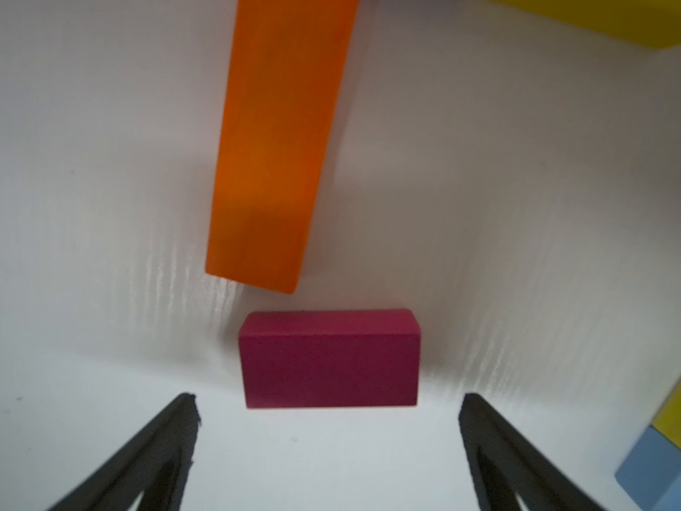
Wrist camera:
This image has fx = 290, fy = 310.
Q: Depth reading at the long orange bar near (274,146), in cm? Tell me briefly.
A: Looks like 8.0 centimetres.
Q: Range to the small magenta rectangular block near (328,358), in cm? Tell me briefly.
A: About 9.6 centimetres from the camera.
Q: Camera-to-white counter near (46,264) range, in cm? Tell me briefly.
A: Roughly 9.4 centimetres from the viewpoint.
Q: how far away is the surface at (416,392) from the camera in this shot
Report lengths in cm. Tell me briefly.
A: About 10.0 centimetres from the camera.
